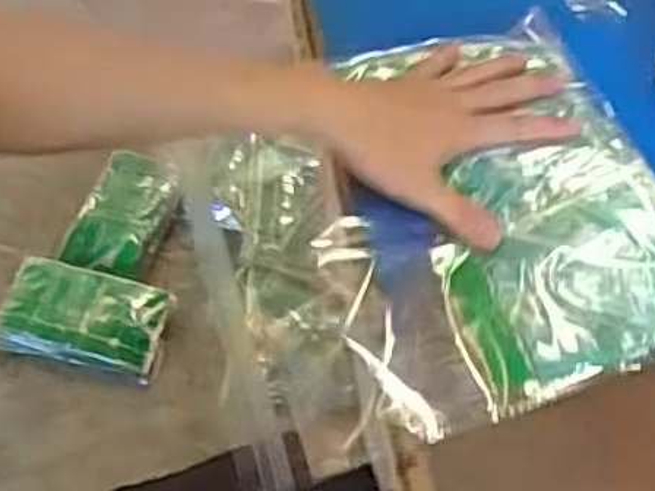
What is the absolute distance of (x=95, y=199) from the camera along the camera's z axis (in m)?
1.469

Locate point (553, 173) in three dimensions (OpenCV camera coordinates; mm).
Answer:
(150, -48, 566)

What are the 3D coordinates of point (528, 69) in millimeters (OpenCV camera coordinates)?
(144, -126, 609)

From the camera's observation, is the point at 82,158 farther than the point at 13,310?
Yes

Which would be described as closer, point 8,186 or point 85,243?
point 85,243

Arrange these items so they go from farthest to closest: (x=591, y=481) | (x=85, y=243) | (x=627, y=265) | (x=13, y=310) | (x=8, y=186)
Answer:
(x=8, y=186) → (x=85, y=243) → (x=13, y=310) → (x=627, y=265) → (x=591, y=481)

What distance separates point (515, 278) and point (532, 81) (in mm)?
155

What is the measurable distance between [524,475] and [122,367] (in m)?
0.951

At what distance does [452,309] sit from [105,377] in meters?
0.944

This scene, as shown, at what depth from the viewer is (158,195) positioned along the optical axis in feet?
4.863

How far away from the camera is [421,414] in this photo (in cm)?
50.3

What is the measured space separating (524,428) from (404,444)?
0.220ft

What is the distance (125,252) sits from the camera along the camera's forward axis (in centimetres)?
144.4

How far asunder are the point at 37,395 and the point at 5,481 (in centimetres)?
13.7

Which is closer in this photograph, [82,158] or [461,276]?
[461,276]

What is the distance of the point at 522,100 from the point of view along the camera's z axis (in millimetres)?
587

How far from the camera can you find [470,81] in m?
0.589

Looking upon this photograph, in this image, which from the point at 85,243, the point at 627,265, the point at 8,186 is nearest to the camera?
the point at 627,265

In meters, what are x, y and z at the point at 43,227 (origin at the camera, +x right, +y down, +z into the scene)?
(-0.548, -0.035, 1.597)

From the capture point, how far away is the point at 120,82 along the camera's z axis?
0.502 metres

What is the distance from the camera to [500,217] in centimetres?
55.0

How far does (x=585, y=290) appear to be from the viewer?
518 millimetres

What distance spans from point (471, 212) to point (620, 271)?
98 millimetres
